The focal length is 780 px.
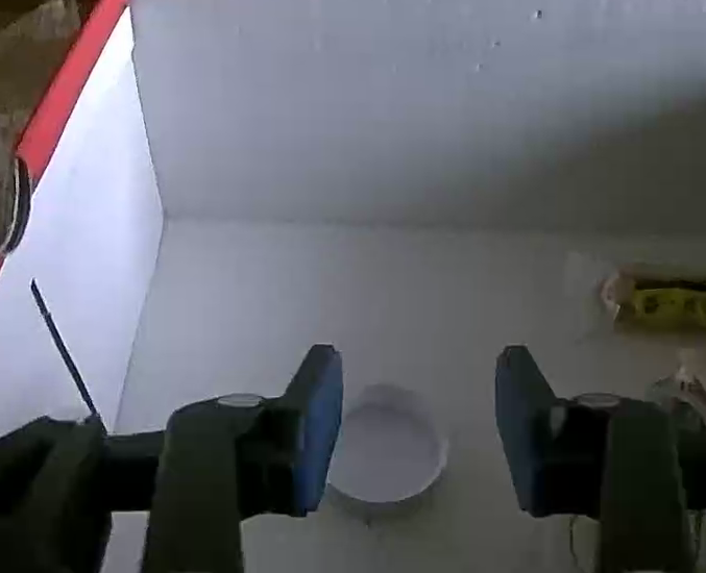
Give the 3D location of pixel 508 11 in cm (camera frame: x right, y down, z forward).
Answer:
(4.7, -8.3, 22.3)

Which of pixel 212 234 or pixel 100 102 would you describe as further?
pixel 212 234

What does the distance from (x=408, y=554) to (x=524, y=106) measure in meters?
0.146

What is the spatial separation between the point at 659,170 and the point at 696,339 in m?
0.062

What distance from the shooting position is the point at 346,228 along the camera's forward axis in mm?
293

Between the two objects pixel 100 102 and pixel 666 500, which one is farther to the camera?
pixel 100 102

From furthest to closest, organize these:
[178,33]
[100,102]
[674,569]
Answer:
[178,33] → [100,102] → [674,569]

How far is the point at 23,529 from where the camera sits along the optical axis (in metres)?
0.071

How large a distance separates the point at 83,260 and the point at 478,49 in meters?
0.135

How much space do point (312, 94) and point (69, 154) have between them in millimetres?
89

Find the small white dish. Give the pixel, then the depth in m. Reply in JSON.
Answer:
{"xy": [388, 449], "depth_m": 0.225}

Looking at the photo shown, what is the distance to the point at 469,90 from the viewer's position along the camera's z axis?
0.245m

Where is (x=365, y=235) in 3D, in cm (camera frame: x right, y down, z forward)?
(0.5, -1.9, 29.1)

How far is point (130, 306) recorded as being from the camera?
0.839 ft

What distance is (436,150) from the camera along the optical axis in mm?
265

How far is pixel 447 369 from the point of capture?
0.254 m

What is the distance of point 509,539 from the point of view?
216 millimetres

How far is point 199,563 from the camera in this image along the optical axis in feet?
0.229
